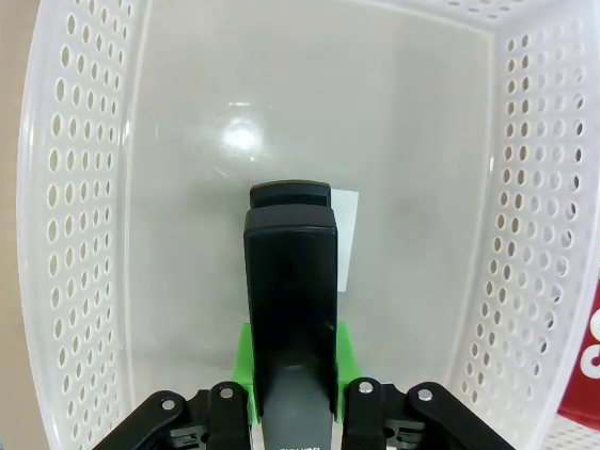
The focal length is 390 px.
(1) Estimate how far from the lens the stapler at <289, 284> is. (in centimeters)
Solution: 10.6
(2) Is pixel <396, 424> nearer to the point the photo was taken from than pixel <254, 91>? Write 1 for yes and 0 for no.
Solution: 1
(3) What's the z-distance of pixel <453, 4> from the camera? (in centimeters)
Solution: 16.5
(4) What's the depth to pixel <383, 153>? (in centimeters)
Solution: 18.4
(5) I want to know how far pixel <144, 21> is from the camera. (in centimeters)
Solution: 16.0
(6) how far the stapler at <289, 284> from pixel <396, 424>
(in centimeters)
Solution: 5.0
